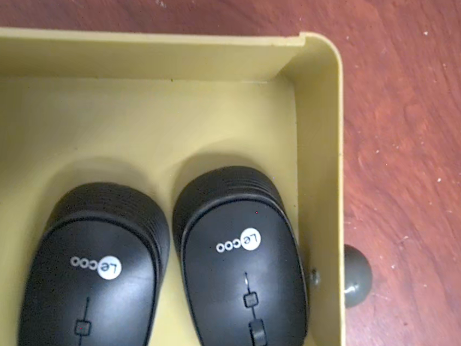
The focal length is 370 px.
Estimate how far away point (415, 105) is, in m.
0.22
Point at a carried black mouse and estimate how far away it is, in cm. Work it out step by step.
Position in the image: (235, 237)
Edges: (184, 283), (299, 257)
Span in pixels = √((299 − 184)² + (283 − 257)²) = 118 px
Real span ≈ 5.6 cm
Depth = focal length × real span / span in pixels = 370 × 5.6 / 118 = 17.6 cm
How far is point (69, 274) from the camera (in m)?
0.16
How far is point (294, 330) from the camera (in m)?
0.18
